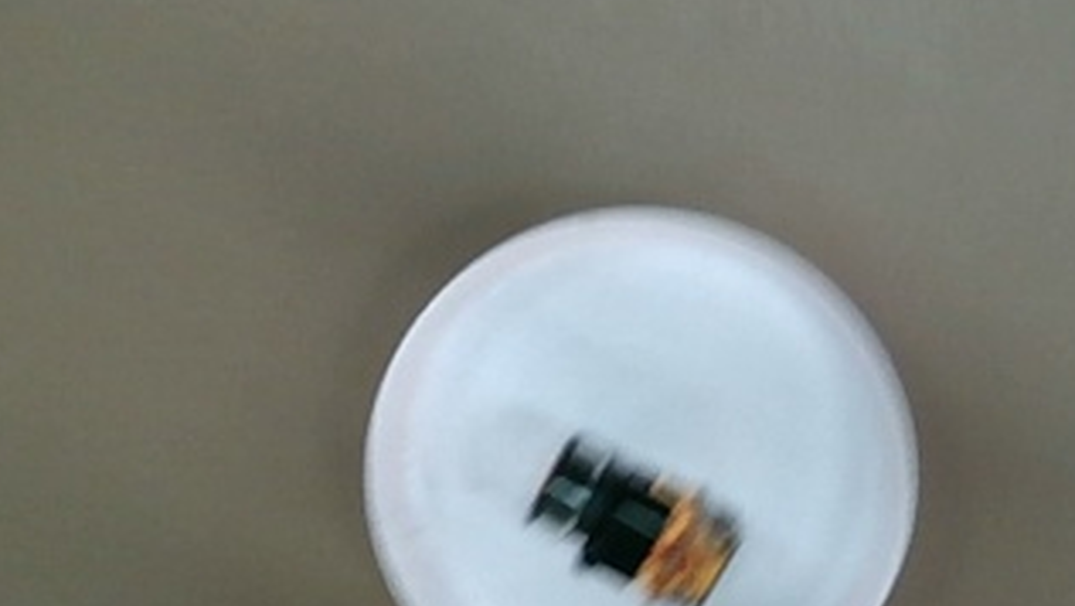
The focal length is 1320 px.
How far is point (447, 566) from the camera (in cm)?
46.3
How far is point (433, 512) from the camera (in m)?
0.460
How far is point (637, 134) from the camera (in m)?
0.440
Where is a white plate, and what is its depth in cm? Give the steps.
Position in the image: (665, 335)
Edges: (369, 476), (913, 476)
Size in pixels = 913 − 369 = 544 px
True size ≈ 18.3 cm
Depth = focal length × true size ÷ size in pixels = 1320 × 18.3 ÷ 544 = 44.4 cm
